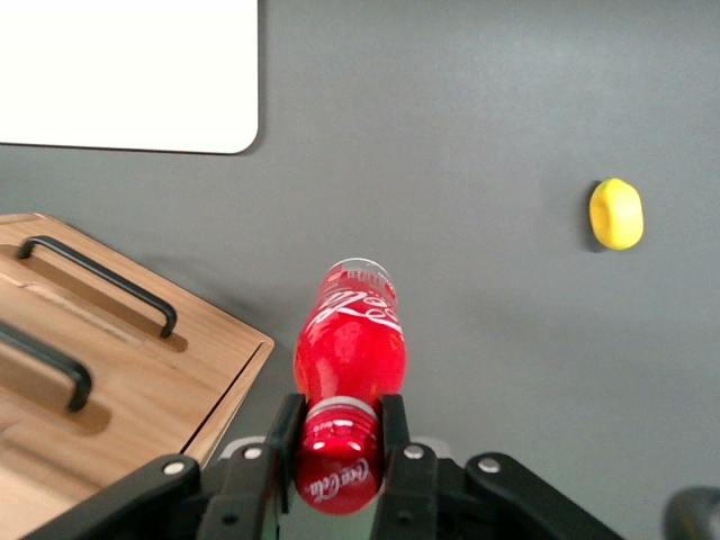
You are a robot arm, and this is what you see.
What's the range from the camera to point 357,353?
16.3 centimetres
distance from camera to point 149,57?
50.6 centimetres
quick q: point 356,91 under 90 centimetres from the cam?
yep
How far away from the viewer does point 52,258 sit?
44.8 centimetres
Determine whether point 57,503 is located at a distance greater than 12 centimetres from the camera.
yep
